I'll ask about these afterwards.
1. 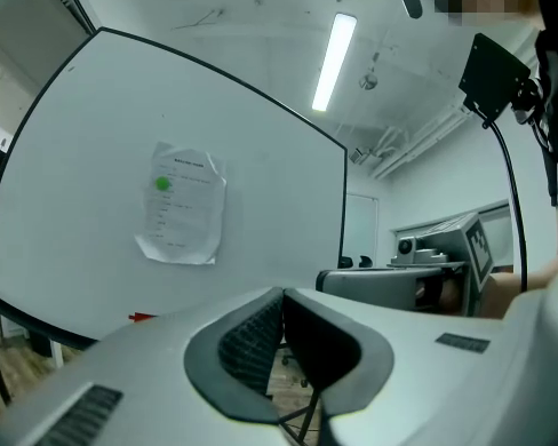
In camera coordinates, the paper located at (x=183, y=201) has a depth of 40.1 cm.
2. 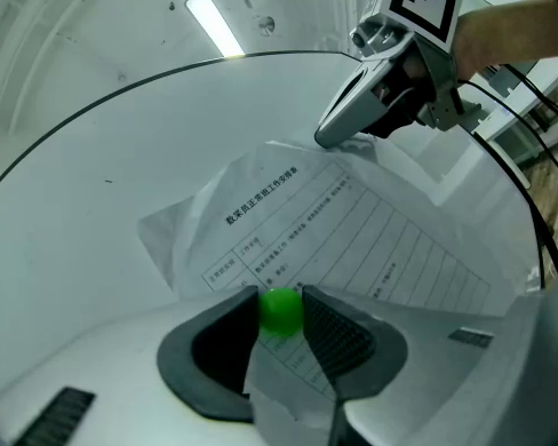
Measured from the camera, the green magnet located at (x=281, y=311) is 10.7 cm away.
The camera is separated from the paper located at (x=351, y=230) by 13.4 cm.
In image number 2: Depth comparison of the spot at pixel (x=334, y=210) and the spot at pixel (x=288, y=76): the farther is the spot at pixel (x=288, y=76).
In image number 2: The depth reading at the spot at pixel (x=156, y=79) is 22.9 cm.
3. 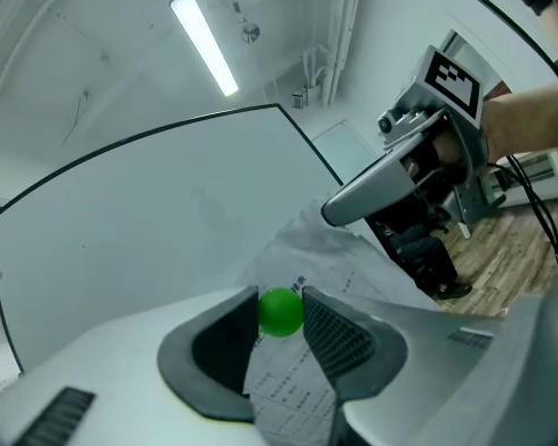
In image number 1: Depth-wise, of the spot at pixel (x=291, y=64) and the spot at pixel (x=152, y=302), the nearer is the spot at pixel (x=152, y=302).
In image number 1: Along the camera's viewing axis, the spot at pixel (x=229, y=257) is 46.0 cm out.
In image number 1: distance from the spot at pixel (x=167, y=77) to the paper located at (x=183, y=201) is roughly 39.6 cm
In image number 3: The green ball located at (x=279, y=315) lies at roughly 11.4 cm from the camera.
